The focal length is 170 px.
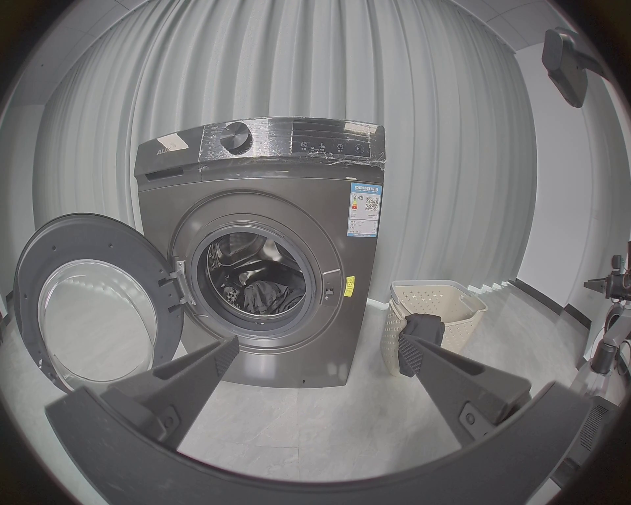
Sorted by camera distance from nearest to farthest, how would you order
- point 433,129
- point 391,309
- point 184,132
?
1. point 184,132
2. point 391,309
3. point 433,129

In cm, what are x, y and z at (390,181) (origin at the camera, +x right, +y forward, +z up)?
(42.5, 87.3, 39.5)

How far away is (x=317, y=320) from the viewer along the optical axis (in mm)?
437

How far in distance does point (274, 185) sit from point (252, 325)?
405 mm

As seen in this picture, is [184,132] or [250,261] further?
[250,261]

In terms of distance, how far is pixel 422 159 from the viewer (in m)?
0.825

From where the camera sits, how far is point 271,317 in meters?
0.513

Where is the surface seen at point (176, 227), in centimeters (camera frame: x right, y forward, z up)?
(-33.5, 33.9, 5.9)

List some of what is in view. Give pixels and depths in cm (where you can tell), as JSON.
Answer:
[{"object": "machine", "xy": [263, 264], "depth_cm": 69.7}, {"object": "open door", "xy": [93, 297]}]

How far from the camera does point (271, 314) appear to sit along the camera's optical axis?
52.3 cm

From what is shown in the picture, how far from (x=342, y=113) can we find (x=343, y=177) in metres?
0.694

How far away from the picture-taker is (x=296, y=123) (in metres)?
0.282

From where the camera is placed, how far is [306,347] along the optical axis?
0.465 metres

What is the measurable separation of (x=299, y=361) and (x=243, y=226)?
0.440m

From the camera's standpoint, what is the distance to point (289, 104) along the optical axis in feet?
2.179

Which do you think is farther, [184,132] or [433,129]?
[433,129]

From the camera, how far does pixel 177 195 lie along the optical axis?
0.310m

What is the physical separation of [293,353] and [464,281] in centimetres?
146.3
